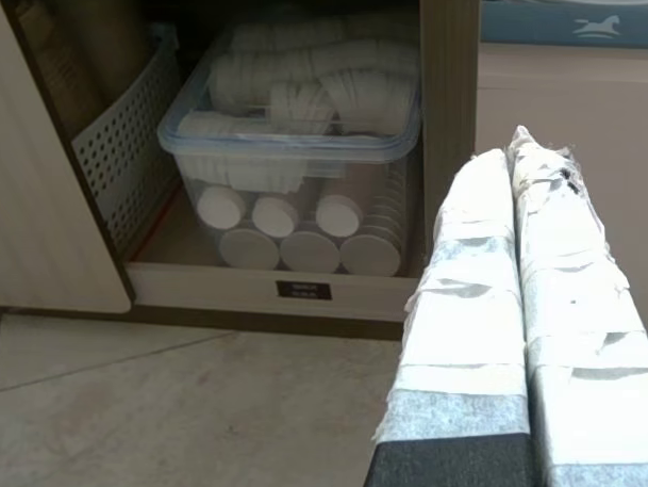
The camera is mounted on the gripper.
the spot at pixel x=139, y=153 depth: 103 cm
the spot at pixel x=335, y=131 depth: 89 cm
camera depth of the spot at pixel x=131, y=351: 101 cm
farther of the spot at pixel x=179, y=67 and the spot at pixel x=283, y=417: the spot at pixel x=179, y=67
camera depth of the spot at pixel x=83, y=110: 93 cm
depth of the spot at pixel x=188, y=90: 90 cm
